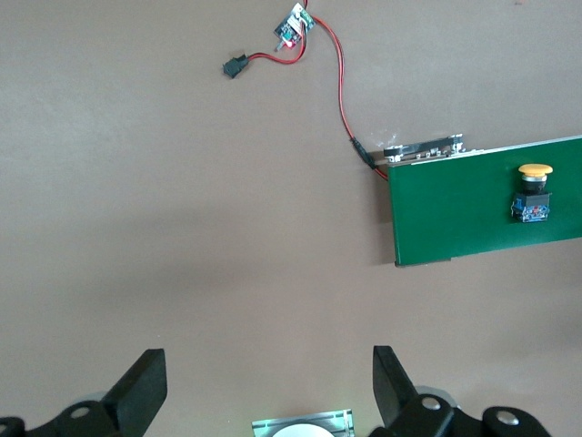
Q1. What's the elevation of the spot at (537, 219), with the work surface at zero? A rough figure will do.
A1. 83 mm.

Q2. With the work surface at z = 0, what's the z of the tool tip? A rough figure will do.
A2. 418 mm.

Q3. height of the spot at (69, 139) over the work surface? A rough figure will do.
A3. 0 mm.

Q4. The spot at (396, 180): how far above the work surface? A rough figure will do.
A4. 67 mm.

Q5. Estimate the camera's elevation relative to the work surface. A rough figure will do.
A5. 562 mm.

